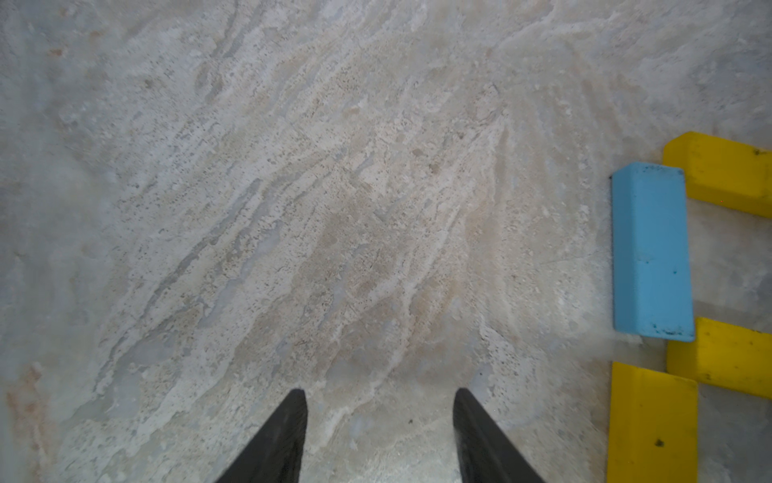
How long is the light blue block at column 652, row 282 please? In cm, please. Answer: 8.6 cm
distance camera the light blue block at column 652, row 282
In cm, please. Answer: 13.8 cm
